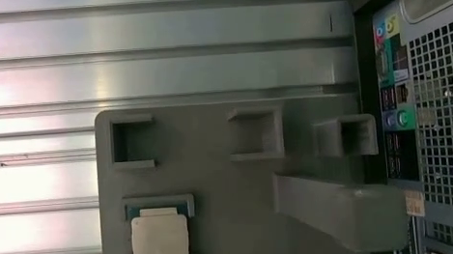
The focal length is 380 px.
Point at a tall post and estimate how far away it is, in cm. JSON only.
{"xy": [339, 208], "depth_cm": 17.9}
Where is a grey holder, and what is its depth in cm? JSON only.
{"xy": [235, 217], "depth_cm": 30.7}
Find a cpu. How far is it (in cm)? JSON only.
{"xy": [159, 241], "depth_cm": 29.1}
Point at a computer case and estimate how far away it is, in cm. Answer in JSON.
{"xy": [432, 73], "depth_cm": 24.3}
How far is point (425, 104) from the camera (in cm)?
25.4
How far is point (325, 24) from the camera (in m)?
0.323
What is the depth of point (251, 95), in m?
0.319
